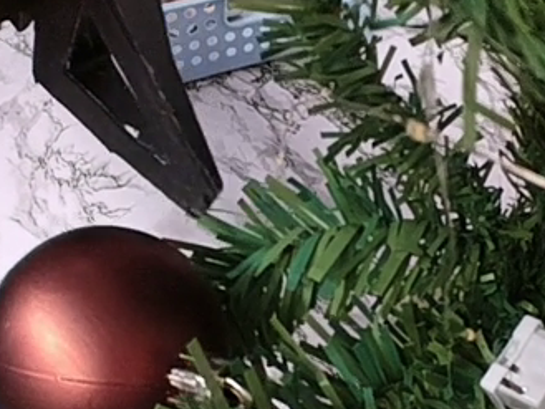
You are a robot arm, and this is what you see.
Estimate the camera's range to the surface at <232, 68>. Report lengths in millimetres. 480
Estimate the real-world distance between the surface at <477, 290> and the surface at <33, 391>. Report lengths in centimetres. 11
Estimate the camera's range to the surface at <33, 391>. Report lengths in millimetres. 87
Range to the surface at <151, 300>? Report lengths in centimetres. 9
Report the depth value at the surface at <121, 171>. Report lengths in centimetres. 41
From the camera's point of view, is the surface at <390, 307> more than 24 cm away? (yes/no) No
